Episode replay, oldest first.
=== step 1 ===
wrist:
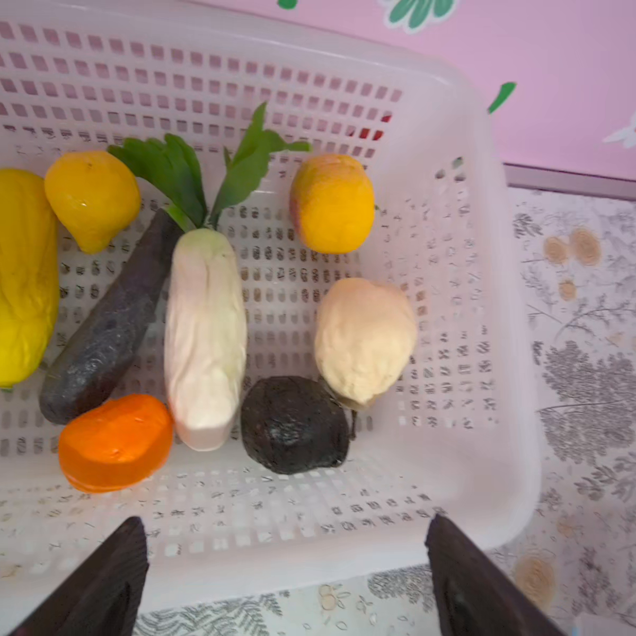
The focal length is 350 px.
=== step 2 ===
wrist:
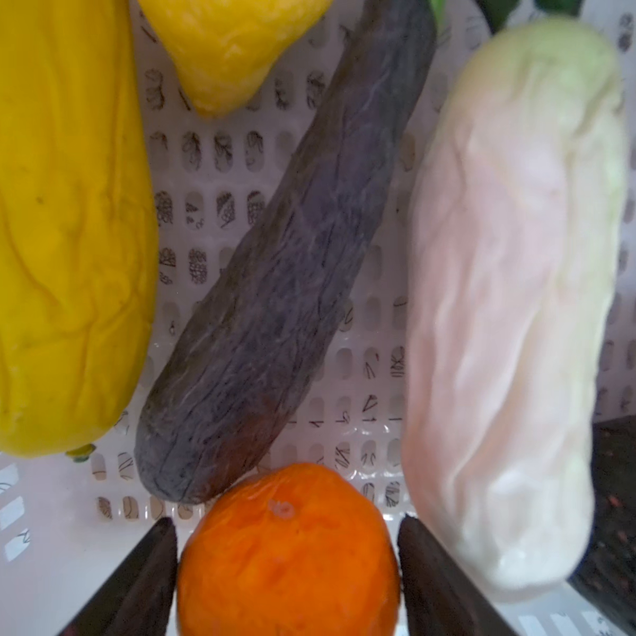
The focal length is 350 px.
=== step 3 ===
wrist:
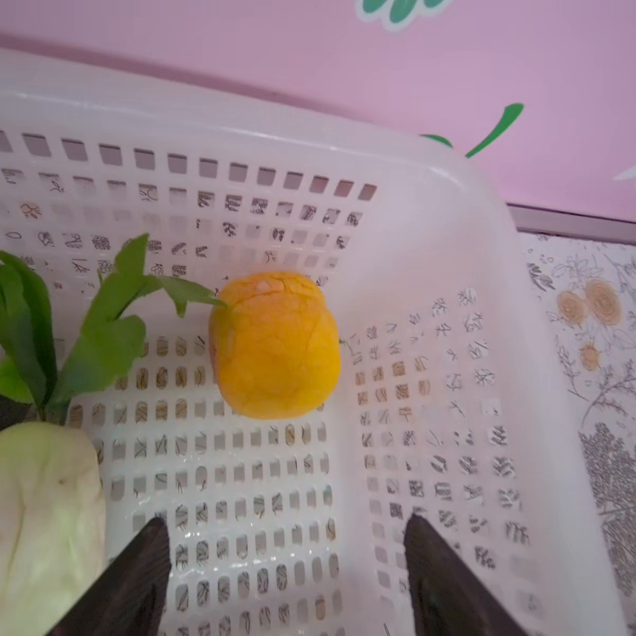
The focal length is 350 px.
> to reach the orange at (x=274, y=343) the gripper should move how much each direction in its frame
left 5 mm, up 21 mm, forward 63 mm
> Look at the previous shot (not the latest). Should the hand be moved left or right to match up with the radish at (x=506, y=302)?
right
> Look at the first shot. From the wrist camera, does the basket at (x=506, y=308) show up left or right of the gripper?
right
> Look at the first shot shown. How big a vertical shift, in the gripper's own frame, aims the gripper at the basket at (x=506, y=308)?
up 10 mm
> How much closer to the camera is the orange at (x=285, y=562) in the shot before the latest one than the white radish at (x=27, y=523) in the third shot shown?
49 mm
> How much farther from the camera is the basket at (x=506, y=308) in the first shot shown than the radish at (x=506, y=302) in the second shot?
122 mm
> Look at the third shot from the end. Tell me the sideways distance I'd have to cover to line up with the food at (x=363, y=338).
right 49 mm
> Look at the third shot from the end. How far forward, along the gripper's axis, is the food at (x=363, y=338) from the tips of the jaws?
~136 mm
